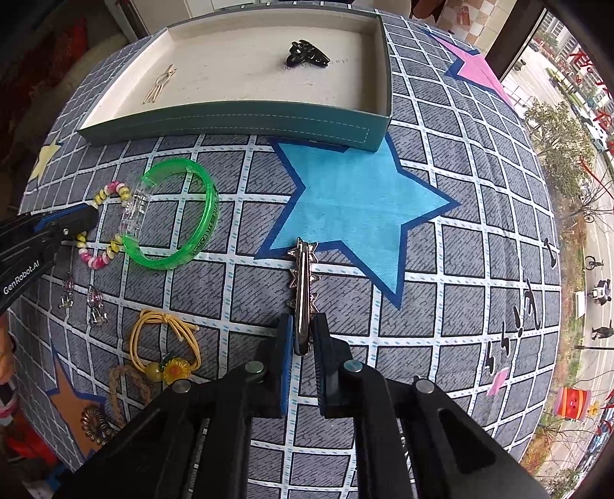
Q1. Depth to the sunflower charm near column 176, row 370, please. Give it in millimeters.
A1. About 115 millimeters.

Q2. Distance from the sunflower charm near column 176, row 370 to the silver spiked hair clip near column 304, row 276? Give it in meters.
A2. Just about 0.095 meters.

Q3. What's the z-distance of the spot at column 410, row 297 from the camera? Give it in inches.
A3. The depth is 5.0 inches.

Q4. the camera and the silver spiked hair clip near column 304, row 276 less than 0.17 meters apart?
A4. yes

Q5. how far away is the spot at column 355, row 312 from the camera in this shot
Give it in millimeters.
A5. That's 128 millimeters.

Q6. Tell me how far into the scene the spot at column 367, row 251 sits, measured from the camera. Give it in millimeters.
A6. Maybe 133 millimeters.

